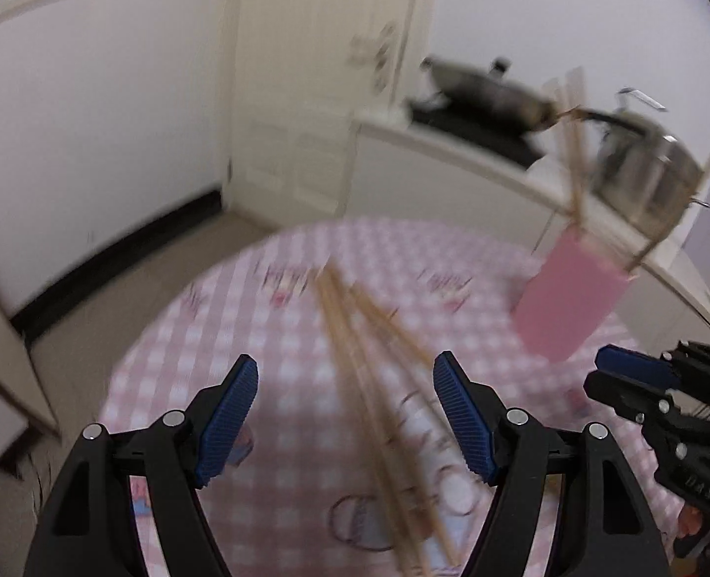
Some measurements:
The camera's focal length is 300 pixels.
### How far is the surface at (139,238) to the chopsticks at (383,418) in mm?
1511mm

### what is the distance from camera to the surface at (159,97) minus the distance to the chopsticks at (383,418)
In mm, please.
754mm

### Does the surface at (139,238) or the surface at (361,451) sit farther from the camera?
the surface at (139,238)

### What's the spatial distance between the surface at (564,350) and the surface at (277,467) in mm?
246mm

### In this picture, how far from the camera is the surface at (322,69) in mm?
923mm

